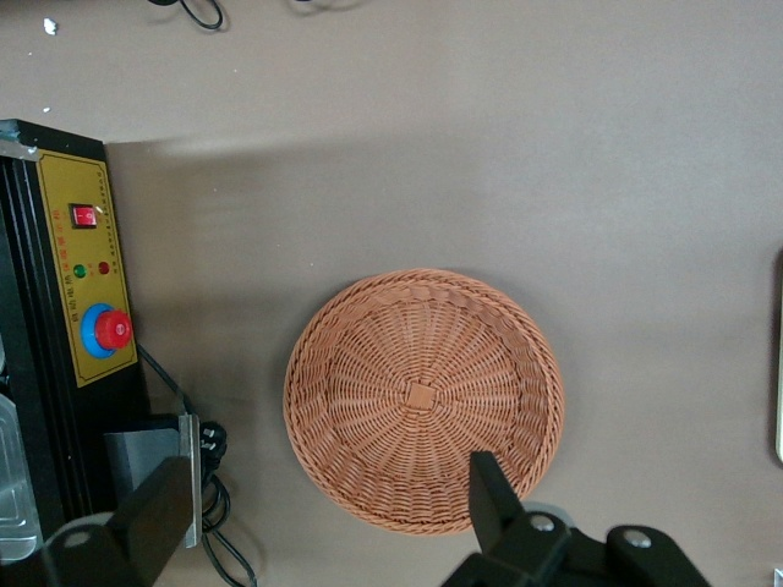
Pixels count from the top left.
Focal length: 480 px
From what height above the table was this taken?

About 0.527 m.

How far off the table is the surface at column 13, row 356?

About 0.137 m.

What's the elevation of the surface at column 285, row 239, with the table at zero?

About 0.000 m.

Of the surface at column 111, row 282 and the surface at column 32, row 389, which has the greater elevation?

The surface at column 32, row 389.

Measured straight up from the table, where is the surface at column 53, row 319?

About 0.121 m.

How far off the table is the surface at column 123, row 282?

About 0.016 m.

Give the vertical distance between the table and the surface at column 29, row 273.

About 0.131 m.

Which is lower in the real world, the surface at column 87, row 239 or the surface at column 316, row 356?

The surface at column 316, row 356.

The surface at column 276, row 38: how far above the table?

About 0.000 m.

